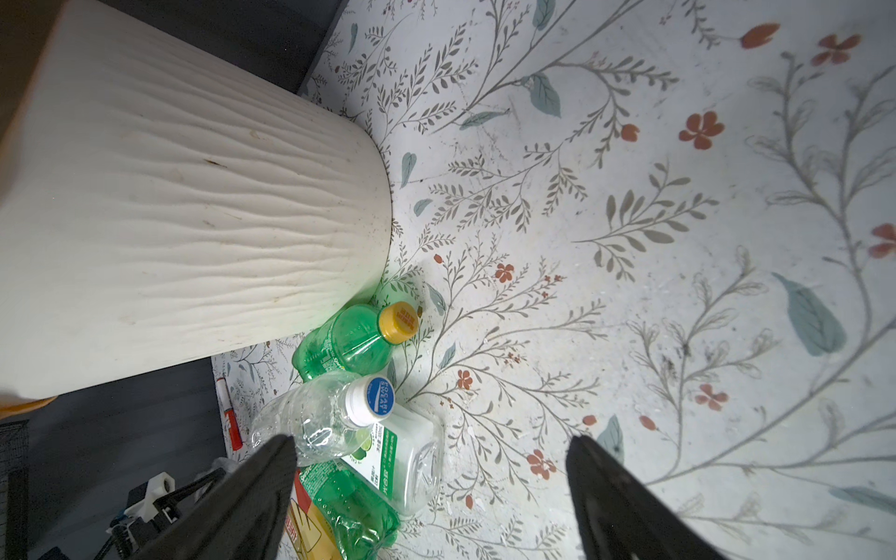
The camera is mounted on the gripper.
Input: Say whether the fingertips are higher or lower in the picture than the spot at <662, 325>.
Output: lower
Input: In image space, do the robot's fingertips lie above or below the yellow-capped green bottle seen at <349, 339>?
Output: below
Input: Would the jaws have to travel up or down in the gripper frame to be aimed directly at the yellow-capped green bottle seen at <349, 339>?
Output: down
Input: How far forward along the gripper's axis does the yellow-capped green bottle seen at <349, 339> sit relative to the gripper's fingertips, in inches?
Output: 6.2
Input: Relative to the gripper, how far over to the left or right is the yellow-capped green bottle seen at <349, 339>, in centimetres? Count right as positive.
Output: -6.9
